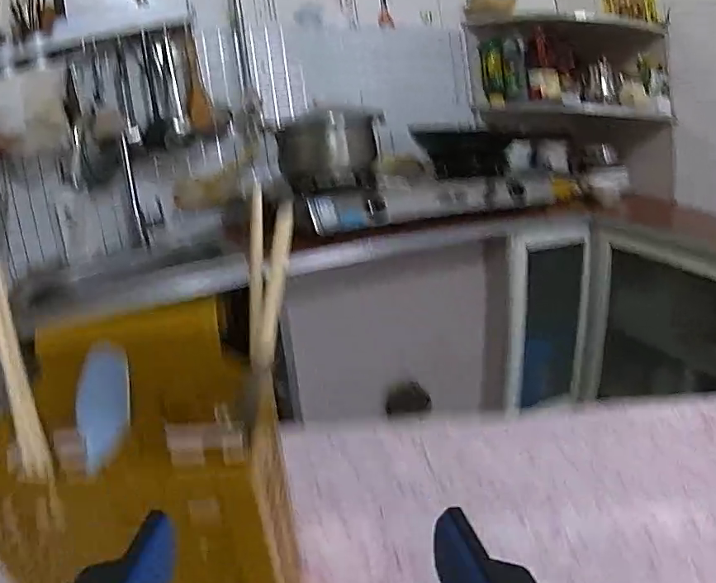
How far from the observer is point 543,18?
4.779ft

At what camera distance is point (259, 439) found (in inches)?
7.39

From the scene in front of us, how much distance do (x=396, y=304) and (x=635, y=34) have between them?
4.522ft

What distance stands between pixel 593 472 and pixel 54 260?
141.6 centimetres

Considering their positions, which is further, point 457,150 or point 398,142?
point 398,142

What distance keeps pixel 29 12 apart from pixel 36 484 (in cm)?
140.7

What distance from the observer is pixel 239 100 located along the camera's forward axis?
4.569 feet

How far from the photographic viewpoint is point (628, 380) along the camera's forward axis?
1.31 metres

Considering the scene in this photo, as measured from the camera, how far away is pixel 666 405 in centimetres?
39.5

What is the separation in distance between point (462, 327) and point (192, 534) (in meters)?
1.16

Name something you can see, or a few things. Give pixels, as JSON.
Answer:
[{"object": "holder", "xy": [168, 501]}]

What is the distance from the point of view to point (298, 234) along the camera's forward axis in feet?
3.65

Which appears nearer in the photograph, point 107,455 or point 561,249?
point 107,455

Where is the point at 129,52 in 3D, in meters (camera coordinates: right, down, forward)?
(-0.582, -0.672, 1.169)

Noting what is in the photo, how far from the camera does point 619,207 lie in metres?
1.43

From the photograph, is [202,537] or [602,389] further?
[602,389]

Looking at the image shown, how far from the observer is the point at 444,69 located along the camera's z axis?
167.7 centimetres

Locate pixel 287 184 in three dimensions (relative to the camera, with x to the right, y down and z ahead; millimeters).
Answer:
(-178, -283, 1311)
